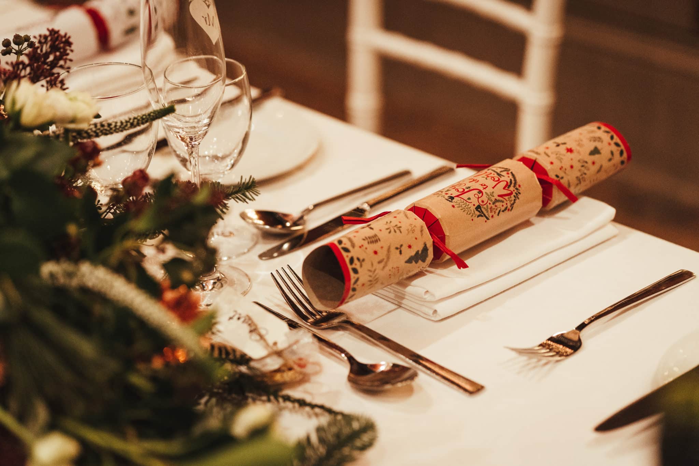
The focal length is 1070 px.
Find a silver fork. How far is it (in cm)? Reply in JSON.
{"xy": [366, 332], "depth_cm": 83.7}
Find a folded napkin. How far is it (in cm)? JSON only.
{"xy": [505, 260], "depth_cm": 89.6}
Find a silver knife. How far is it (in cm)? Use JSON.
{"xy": [338, 221], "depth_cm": 97.5}
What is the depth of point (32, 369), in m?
0.655
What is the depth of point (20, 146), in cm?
68.3
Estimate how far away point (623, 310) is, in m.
0.864
